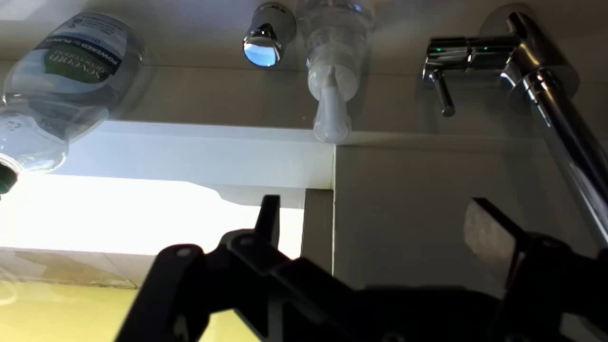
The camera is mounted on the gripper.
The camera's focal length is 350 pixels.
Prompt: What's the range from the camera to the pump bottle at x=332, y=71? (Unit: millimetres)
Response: About 265 mm.

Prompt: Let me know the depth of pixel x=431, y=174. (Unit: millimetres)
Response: The depth is 349 mm.

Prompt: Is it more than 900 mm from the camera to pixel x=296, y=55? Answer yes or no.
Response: No

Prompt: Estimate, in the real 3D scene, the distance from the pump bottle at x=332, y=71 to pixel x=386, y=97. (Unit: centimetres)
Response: About 14.4 cm, straight-line.

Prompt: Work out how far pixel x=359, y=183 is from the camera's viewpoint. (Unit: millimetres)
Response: It's about 343 mm away.

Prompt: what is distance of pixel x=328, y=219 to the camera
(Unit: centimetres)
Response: Somewhere near 41.0 cm.

